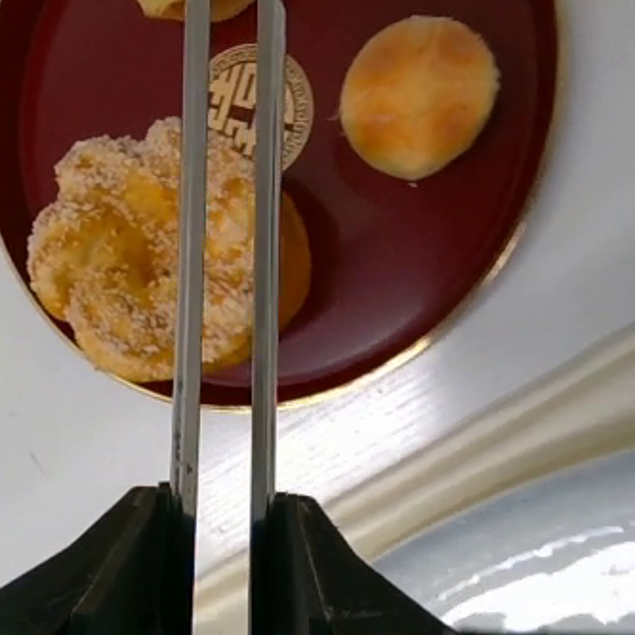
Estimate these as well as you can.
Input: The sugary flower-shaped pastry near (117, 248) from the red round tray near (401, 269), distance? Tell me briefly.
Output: They're about 0.135 metres apart.
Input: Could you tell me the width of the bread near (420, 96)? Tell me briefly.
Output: My estimate is 0.063 metres.
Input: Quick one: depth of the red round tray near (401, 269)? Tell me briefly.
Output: About 0.362 metres from the camera.
